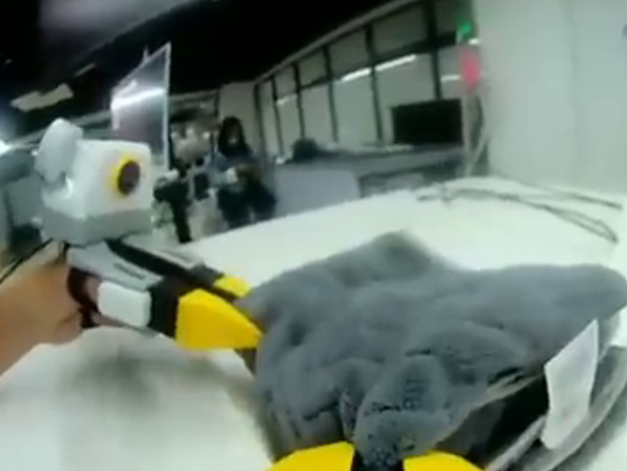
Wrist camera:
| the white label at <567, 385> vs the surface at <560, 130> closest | the white label at <567, 385> |
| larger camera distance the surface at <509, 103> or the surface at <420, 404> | the surface at <509, 103> |
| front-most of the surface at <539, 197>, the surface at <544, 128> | the surface at <539, 197> |
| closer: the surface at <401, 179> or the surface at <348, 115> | the surface at <401, 179> |
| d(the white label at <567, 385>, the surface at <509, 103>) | 2.75 metres |
